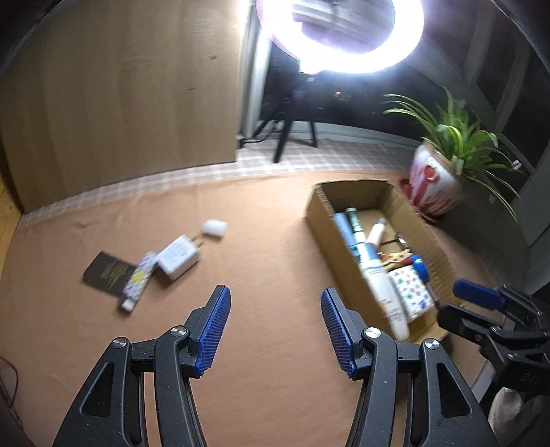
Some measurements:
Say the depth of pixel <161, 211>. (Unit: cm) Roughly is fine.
Around 29 centimeters.
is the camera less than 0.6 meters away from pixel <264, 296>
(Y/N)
Y.
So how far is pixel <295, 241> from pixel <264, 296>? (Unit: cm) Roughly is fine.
Around 9 centimeters.
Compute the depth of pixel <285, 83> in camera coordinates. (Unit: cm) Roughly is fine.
Around 36 centimeters.
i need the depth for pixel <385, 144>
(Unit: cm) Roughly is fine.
Around 61 centimeters.
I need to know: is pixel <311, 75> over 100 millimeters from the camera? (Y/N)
Y.
